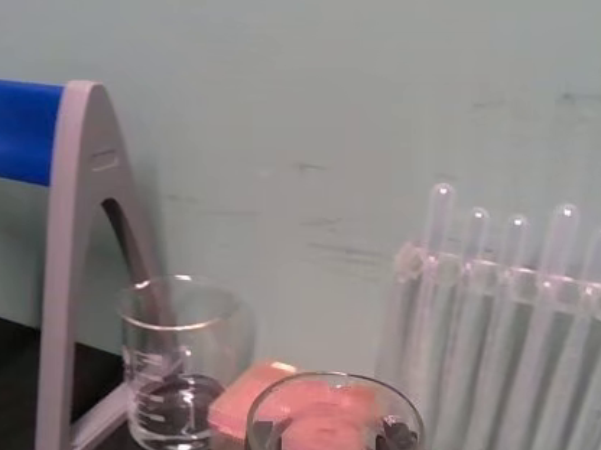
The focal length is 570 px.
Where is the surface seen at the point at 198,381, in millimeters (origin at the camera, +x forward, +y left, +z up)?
(414, 75, -116)

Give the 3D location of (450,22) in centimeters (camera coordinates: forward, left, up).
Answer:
(36.0, -9.2, 12.5)

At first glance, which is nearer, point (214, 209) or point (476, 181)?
point (476, 181)

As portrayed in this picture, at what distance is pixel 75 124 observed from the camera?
1.218ft

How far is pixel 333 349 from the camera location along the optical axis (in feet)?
1.511

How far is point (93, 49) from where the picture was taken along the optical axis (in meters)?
0.474

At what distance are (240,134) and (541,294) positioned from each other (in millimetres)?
243

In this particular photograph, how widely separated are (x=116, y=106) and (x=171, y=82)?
6.0cm

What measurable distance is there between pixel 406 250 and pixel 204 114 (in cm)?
19.5

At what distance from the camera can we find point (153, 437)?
422 millimetres

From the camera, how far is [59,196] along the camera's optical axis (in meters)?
0.377

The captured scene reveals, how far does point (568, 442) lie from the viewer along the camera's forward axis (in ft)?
1.309

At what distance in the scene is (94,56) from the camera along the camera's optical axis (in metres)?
0.475

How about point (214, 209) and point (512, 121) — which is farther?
point (214, 209)

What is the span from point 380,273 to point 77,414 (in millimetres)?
279

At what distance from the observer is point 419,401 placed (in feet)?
1.426

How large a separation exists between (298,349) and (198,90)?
22.4cm

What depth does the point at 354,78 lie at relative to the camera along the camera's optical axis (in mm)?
394

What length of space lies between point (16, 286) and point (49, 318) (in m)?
0.246

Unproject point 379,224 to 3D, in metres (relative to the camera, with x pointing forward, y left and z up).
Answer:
(0.415, -0.057, 0.000)
